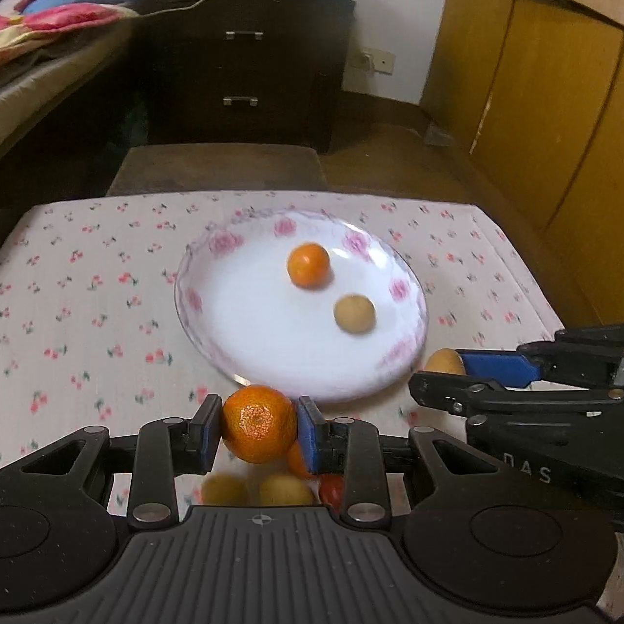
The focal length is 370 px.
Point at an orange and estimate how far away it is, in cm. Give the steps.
Location: (258, 417)
Edge pixels: (259, 385), (259, 463)
Span in the image = 463 - 385 = 78 px
Actual span ≈ 3.1 cm
Depth = focal length * actual span / span in the image = 370 * 3.1 / 78 = 14.7 cm
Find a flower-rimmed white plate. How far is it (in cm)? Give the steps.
Location: (263, 331)
Edge pixels: (175, 287), (426, 322)
Span in the image = sqrt((426 - 175)^2 + (322 - 287)^2) = 253 px
Actual span ≈ 18.1 cm
Depth = focal length * actual span / span in the image = 370 * 18.1 / 253 = 26.5 cm
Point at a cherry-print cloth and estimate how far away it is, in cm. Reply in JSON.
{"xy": [68, 335], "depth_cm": 25.2}
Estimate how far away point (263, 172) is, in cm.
44.2
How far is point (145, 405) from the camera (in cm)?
22.5
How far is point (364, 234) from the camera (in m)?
0.305
